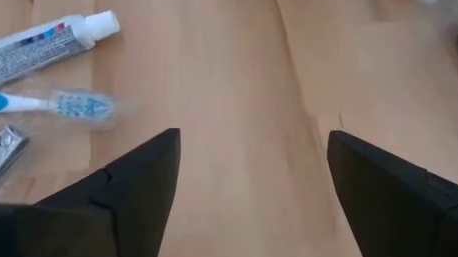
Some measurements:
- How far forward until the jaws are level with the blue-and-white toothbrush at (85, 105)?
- Approximately 8.1 cm.
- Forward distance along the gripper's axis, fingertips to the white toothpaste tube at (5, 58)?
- Approximately 11.0 cm.
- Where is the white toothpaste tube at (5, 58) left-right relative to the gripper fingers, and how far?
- 15.9 cm to the left.
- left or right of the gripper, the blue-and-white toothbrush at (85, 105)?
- Left.
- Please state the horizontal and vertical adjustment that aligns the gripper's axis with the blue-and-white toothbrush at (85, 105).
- 9.7 cm to the left, 2.3 cm down.
